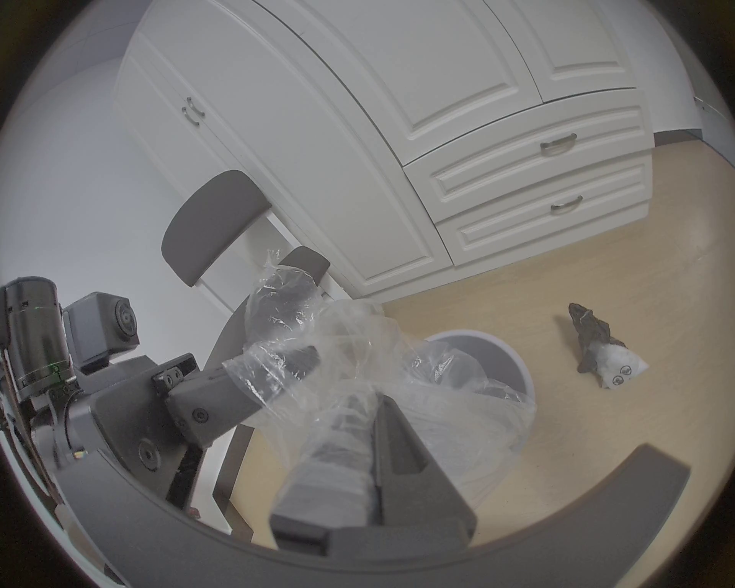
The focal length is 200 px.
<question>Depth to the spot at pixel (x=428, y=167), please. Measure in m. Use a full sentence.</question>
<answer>The spot at pixel (x=428, y=167) is at a depth of 0.431m.</answer>
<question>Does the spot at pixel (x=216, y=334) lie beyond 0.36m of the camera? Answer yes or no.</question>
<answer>Yes</answer>
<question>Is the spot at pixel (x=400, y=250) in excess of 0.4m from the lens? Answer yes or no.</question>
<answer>Yes</answer>
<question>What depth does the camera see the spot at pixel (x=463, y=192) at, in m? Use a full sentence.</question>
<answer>The spot at pixel (x=463, y=192) has a depth from the camera of 0.456m.</answer>
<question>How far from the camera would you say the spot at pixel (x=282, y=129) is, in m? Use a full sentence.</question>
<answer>Judging by eye, the spot at pixel (x=282, y=129) is 0.421m from the camera.</answer>
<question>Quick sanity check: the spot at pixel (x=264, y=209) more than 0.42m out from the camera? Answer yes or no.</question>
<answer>Yes</answer>
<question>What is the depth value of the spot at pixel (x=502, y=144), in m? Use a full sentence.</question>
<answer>The distance between the lens and the spot at pixel (x=502, y=144) is 0.340m.</answer>
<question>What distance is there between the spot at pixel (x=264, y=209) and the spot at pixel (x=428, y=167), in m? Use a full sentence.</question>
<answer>A string stretched from the spot at pixel (x=264, y=209) to the spot at pixel (x=428, y=167) would measure 0.492m.</answer>
